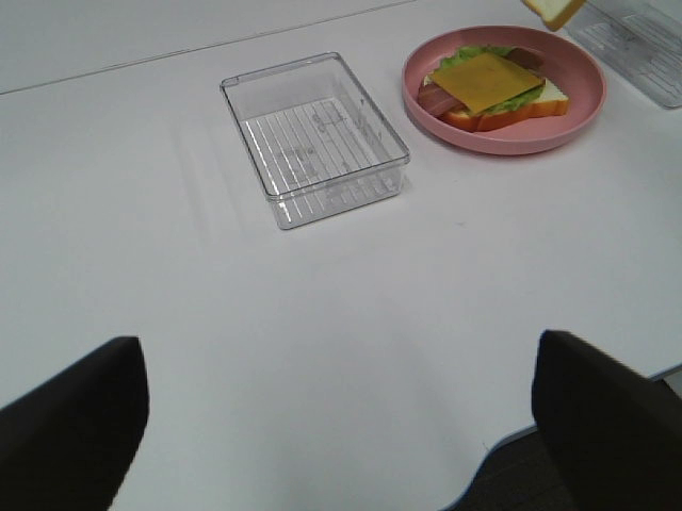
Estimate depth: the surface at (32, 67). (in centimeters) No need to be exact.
67 centimeters
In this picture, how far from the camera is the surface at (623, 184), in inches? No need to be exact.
19 inches
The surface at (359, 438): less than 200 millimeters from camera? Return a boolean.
false
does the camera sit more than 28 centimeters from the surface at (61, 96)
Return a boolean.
true
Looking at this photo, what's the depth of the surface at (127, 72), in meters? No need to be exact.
0.65 meters
